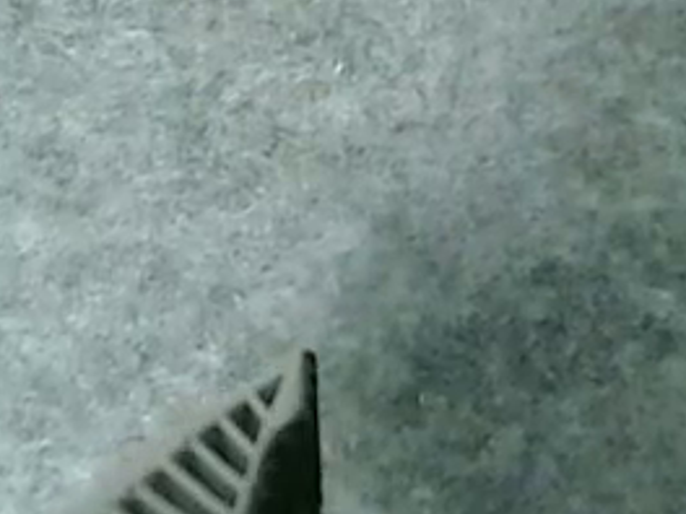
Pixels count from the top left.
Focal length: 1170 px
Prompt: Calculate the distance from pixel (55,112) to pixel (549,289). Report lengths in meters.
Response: 0.077 meters

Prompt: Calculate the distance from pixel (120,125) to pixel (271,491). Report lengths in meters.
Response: 0.080 meters

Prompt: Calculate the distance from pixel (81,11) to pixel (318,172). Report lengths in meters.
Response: 0.046 meters

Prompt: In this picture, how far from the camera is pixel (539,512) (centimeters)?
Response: 15.0 centimeters

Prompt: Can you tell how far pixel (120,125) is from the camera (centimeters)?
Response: 17.3 centimeters

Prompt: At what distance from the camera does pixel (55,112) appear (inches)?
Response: 6.9 inches

